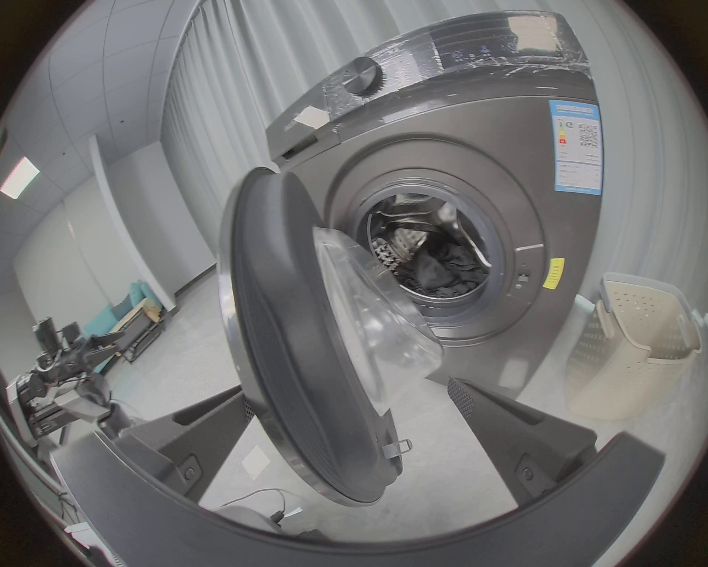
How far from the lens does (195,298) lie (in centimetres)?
230.6

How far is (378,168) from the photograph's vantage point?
11.23 inches

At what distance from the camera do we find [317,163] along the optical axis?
1.089 feet

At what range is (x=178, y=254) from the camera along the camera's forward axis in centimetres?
266.4

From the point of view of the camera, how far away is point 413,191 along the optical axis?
272 millimetres

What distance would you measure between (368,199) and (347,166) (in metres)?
0.07

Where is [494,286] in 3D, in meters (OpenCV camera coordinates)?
(0.235, 0.006, 0.279)

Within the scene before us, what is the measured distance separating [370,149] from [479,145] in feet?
0.53

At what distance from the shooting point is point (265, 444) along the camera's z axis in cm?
53.4

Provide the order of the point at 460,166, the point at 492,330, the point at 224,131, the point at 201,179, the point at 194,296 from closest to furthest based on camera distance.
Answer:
the point at 460,166, the point at 492,330, the point at 224,131, the point at 201,179, the point at 194,296

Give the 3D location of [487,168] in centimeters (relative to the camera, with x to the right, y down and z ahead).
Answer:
(17.0, -14.7, 19.2)

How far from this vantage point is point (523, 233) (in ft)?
0.68

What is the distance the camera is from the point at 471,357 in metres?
0.40

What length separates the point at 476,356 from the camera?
1.264ft

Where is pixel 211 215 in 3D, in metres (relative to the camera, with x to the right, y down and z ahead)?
(-1.917, -0.908, 2.115)

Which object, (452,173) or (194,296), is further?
(194,296)

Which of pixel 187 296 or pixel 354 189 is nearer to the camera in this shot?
pixel 354 189

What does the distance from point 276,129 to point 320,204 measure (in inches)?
7.91

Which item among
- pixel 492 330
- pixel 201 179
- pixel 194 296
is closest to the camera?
pixel 492 330

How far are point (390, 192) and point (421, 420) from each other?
2.061ft

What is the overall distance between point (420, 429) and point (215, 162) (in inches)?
95.16

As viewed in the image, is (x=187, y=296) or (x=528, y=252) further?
(x=187, y=296)

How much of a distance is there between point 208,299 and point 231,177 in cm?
149.3
